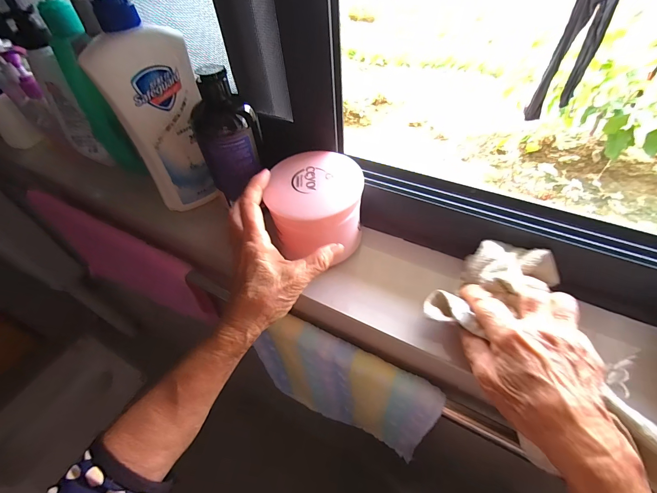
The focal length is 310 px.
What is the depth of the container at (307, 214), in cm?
33.9
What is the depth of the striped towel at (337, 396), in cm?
39.9
